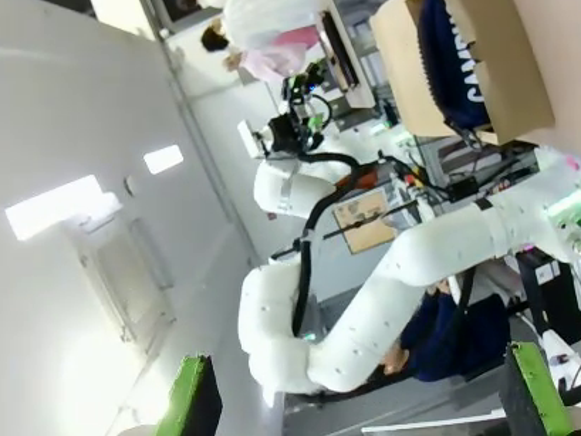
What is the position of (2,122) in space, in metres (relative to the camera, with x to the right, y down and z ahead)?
(-1.505, -0.497, 2.388)

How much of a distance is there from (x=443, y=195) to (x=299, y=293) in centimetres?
159.9

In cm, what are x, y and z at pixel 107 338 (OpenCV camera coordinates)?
(-98.3, 63.4, 260.0)

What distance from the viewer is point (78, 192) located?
2.918 metres

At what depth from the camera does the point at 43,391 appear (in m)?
1.947

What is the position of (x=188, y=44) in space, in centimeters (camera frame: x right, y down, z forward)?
(-115.7, -192.7, 550.5)

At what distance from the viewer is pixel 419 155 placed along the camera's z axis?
2342 mm

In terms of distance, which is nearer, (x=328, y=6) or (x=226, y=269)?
(x=328, y=6)

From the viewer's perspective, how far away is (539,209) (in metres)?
0.868

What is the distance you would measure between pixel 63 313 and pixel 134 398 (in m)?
0.619

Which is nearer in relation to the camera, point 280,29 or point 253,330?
point 253,330

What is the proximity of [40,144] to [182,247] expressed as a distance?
1.702m

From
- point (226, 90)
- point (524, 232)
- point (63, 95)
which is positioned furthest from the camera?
point (226, 90)

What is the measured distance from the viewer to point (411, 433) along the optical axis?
0.878 metres

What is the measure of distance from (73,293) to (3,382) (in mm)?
772

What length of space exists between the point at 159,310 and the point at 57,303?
1064 mm

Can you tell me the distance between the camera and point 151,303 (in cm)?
323.3

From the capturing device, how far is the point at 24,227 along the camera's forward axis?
2.292m

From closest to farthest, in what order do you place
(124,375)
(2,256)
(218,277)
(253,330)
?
(253,330)
(2,256)
(124,375)
(218,277)

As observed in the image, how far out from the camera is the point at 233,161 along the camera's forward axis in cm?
578.6

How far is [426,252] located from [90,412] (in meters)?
1.956

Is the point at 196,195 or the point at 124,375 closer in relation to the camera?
the point at 124,375

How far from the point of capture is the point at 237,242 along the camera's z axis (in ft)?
18.382
